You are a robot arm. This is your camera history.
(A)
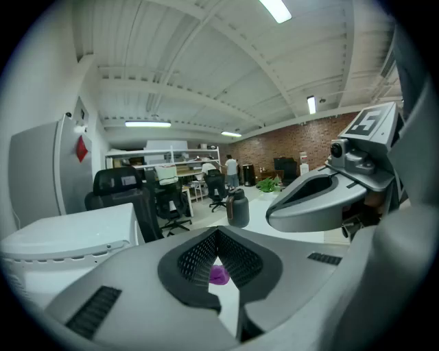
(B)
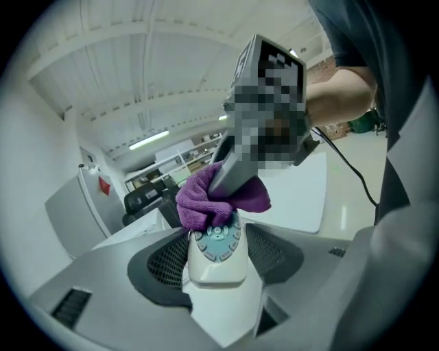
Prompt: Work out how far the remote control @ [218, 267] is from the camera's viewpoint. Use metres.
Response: 0.06 meters

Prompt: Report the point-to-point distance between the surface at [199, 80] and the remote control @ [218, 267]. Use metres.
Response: 3.00 meters

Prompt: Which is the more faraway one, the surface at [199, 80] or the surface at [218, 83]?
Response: the surface at [218, 83]

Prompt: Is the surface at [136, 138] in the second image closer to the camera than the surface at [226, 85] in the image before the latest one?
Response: no

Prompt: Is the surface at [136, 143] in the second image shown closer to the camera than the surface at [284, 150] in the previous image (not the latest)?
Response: yes

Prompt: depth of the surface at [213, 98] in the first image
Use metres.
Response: 2.45 meters

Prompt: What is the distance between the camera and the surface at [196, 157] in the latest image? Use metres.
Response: 3.91 meters

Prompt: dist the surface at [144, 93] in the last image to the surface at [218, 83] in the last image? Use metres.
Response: 1.90 meters

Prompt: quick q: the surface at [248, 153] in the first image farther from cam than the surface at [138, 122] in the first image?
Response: yes

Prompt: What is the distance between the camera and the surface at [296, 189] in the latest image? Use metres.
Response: 0.49 meters

